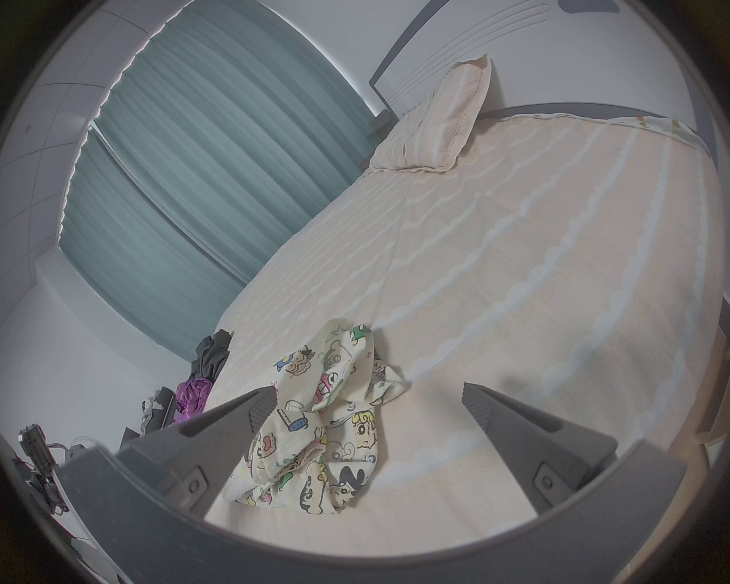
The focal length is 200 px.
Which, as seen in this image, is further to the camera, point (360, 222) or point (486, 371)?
point (360, 222)

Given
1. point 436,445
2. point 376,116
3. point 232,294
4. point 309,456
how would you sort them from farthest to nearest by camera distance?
point 232,294, point 376,116, point 309,456, point 436,445

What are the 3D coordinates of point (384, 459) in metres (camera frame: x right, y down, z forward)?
(0.017, 0.144, 0.139)

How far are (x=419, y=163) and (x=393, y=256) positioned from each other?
38.2 cm

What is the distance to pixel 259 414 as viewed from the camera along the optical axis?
0.07 meters

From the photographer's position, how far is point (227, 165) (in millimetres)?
1123

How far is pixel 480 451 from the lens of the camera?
10.2 cm

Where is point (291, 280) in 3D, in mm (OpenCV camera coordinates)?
(-241, -42, 627)

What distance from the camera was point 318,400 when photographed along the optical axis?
196 mm

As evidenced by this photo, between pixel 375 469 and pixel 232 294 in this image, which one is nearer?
pixel 375 469

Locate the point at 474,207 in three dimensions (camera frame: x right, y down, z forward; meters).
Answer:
(0.167, -0.129, 0.261)

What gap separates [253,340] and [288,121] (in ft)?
4.95

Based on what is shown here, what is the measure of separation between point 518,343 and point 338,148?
1670 mm

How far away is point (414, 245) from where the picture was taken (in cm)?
30.4

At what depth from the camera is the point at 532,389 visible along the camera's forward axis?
0.10m

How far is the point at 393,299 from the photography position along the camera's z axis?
0.855 ft

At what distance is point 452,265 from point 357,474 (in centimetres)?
23.9

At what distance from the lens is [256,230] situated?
1.45 metres

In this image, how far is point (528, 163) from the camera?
0.24 m

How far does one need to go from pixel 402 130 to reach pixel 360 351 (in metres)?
0.92

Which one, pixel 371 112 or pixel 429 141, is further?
pixel 371 112

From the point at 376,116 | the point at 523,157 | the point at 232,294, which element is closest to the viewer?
the point at 523,157

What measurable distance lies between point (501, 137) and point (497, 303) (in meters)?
0.49
